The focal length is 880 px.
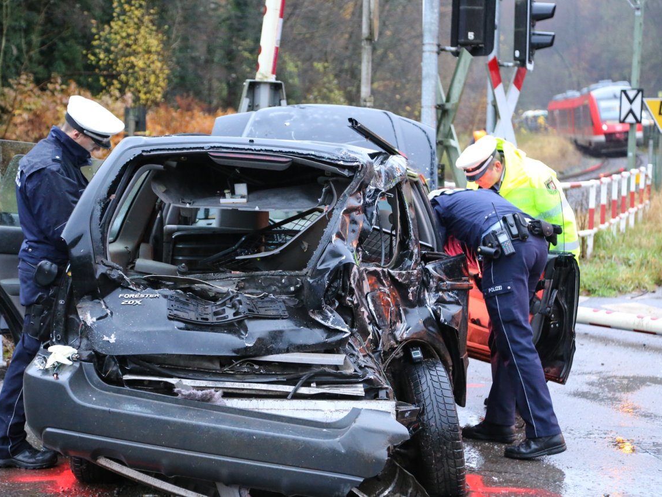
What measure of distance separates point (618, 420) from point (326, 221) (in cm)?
283

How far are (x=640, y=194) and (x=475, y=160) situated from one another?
12.1m

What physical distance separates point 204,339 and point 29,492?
1.45 meters

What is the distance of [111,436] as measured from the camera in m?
3.52

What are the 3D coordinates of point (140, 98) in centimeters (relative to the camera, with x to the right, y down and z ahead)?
(-486, -381, 2229)

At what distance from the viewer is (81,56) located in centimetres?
2307

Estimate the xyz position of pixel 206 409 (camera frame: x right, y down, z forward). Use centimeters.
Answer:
(-51, 66, 360)

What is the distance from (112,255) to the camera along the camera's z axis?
4678 mm

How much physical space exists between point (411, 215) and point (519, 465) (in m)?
1.65

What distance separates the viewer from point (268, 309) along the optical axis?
404 centimetres

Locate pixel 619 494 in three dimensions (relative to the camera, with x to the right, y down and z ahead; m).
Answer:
(1.54, 1.32, 4.71)

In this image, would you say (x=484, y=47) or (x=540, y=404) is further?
(x=484, y=47)

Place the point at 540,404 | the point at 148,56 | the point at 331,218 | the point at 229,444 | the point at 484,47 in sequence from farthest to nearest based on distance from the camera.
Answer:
the point at 148,56 → the point at 484,47 → the point at 540,404 → the point at 331,218 → the point at 229,444

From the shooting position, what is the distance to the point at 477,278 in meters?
5.67

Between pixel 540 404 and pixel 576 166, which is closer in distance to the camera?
pixel 540 404

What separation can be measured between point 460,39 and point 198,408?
677cm

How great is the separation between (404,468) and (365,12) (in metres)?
12.9

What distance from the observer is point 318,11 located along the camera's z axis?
2679 cm

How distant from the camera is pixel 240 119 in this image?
381 inches

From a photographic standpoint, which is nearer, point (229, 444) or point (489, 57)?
point (229, 444)

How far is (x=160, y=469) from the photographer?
139 inches

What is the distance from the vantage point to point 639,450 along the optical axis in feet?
18.1

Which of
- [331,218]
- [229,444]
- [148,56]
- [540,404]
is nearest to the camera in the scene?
[229,444]
